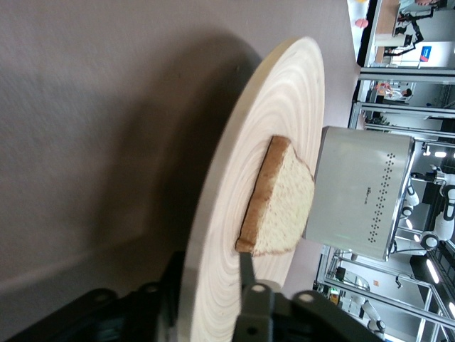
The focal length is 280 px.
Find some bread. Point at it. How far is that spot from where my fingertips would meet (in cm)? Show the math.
Where the fingertips would meet: pixel (212, 278), depth ≈ 16.4 cm
Bread: pixel (277, 214), depth ≈ 25.4 cm
Ahead = object depth − fingertip depth = 25.4 − 16.4 = 9.0 cm
Right of the fingertips ≈ 5.4 cm
Down from the fingertips ≈ -2.5 cm
Total distance = √(ahead² + right² + down²) = √(9.0² + 5.4² + (-2.5)²) = 10.8 cm
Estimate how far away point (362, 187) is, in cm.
51.4
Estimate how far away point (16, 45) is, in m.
0.09
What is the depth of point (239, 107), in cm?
13.9
